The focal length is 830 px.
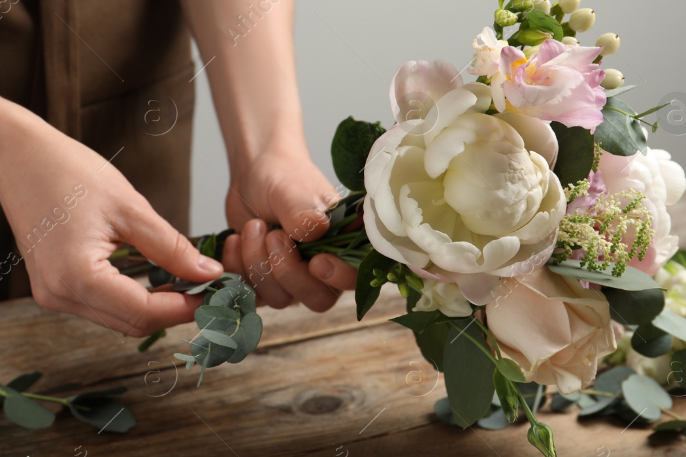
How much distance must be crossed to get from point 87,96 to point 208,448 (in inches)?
17.1

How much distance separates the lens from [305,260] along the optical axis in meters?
0.67

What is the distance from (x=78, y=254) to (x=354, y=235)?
0.66 ft

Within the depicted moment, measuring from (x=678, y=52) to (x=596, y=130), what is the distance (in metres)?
2.02

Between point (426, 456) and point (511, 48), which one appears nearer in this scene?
point (511, 48)

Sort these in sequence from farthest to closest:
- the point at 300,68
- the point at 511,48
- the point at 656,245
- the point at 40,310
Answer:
1. the point at 300,68
2. the point at 40,310
3. the point at 656,245
4. the point at 511,48

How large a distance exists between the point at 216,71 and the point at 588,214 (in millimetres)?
461

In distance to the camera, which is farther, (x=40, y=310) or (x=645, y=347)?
(x=40, y=310)

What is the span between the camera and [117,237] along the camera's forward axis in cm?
61

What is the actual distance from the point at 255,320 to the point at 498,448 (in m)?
0.22

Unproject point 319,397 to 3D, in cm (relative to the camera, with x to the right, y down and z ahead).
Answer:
(-2, 14, 68)

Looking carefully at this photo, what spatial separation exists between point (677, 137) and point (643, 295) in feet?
6.73

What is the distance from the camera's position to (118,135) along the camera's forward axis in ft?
3.00

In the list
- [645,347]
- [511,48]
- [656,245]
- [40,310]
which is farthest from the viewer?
[40,310]

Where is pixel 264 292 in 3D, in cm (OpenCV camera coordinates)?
(-6, 5, 69)

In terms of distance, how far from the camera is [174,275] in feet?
2.23

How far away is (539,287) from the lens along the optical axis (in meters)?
0.49

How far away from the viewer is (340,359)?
2.43ft

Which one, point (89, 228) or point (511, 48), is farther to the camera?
point (89, 228)

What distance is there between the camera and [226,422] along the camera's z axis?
64 cm

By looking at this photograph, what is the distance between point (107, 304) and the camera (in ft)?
1.94

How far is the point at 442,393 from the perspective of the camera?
0.69m

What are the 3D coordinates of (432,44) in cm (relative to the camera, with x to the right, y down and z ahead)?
(21, -45, 204)
